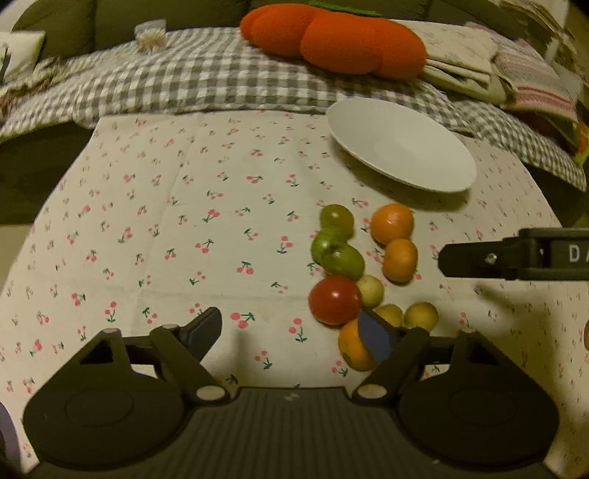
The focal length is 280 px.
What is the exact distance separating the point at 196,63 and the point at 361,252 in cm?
39.0

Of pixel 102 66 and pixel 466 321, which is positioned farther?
pixel 102 66

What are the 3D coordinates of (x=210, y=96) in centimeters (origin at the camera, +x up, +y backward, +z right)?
(22.6, -35.4, -12.1)

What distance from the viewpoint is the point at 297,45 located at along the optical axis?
13.42 inches

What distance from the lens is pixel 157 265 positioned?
0.215 metres

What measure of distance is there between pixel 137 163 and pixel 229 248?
0.183 m

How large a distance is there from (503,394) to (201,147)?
35.7 cm

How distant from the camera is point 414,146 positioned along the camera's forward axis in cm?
35.4

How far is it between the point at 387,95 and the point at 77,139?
555 millimetres

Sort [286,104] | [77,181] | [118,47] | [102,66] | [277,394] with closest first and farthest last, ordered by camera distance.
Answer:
[277,394]
[77,181]
[286,104]
[102,66]
[118,47]

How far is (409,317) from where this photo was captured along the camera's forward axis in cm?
19.3

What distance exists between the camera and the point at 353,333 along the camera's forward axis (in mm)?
169

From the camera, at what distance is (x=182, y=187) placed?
0.272 metres

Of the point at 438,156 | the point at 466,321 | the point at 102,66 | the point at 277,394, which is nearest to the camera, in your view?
the point at 277,394

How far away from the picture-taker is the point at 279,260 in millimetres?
231

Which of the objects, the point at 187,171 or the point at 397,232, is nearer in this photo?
the point at 397,232

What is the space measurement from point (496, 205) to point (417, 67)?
0.267 metres

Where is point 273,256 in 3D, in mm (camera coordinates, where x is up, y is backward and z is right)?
(-7, -233, -15)

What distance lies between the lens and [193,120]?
1.165 feet

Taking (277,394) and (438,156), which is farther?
(438,156)

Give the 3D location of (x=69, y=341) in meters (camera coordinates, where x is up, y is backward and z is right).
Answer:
(-0.077, -0.161, -0.183)

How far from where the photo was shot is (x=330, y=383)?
0.172 m

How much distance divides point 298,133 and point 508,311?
0.335 metres
